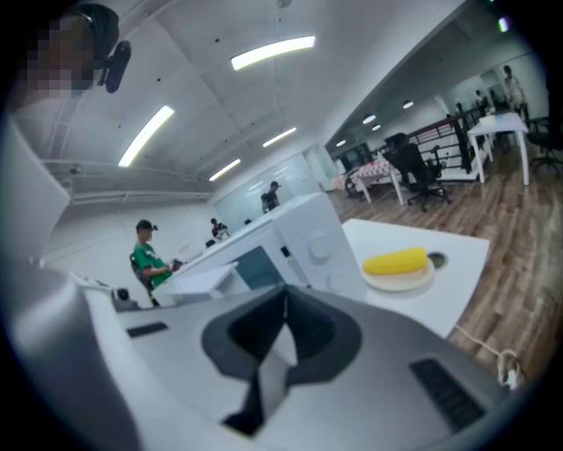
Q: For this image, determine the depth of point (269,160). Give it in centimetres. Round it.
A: Approximately 500 cm.
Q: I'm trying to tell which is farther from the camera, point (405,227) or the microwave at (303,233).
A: Point (405,227).
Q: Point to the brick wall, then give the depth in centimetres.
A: I can't tell, because I don't see any brick wall.
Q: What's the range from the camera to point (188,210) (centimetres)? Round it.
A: It's roughly 395 cm from the lens.
